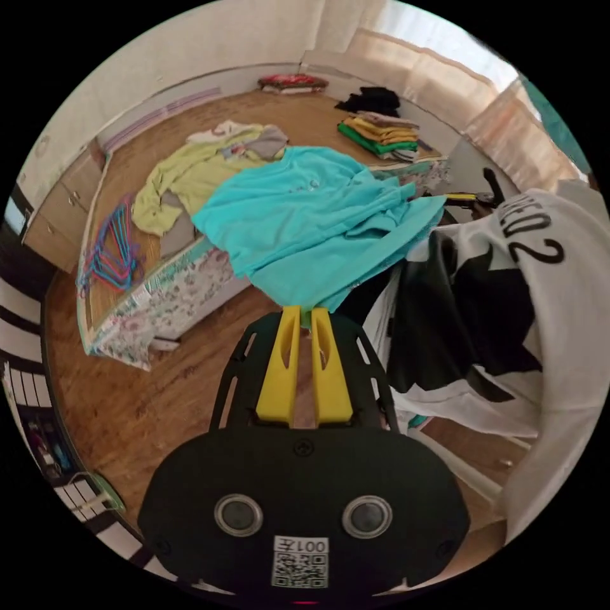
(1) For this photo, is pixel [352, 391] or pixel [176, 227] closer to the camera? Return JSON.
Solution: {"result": "pixel [352, 391]"}
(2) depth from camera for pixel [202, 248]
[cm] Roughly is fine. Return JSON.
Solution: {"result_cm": 53}
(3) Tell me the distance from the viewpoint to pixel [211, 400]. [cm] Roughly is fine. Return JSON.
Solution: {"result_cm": 104}
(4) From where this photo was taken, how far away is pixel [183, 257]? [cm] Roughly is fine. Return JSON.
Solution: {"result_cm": 50}
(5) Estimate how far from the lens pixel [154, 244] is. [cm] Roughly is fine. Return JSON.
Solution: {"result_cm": 49}
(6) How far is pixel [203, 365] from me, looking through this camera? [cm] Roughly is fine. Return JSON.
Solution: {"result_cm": 109}
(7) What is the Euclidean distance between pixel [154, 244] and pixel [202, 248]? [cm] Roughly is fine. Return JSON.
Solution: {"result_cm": 22}
